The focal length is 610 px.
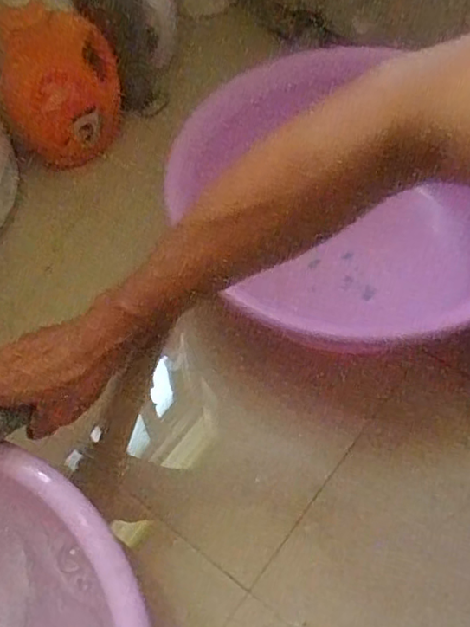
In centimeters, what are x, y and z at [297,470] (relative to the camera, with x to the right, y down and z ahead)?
(6.0, 15.2, 58.3)

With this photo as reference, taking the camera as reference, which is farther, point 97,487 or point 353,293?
point 353,293

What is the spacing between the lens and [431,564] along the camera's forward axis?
1.771ft

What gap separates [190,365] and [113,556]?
0.224m

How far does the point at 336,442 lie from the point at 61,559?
27.4cm

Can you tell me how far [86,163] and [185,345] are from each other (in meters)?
0.328

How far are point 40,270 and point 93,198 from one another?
117 mm

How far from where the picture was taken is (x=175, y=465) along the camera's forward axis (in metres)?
0.581

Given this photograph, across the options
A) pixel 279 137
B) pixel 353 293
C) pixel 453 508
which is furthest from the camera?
pixel 353 293

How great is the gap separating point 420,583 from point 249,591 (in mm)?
150

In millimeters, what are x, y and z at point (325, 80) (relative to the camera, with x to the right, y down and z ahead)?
(106, -271, 723)

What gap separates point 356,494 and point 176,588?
186 mm

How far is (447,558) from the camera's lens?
0.541m

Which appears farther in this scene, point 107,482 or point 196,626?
point 107,482

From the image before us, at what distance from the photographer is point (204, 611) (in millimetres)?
516

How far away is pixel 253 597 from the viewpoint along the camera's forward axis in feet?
1.709

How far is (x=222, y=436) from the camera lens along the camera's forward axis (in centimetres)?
59.2

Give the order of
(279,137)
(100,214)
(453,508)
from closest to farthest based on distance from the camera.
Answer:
1. (279,137)
2. (453,508)
3. (100,214)

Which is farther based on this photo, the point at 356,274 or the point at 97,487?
the point at 356,274

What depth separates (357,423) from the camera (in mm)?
598

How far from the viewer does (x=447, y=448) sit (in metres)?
0.584

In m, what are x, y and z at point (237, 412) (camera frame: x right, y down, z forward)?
(0.003, 0.098, 0.599)

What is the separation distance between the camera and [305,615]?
515mm
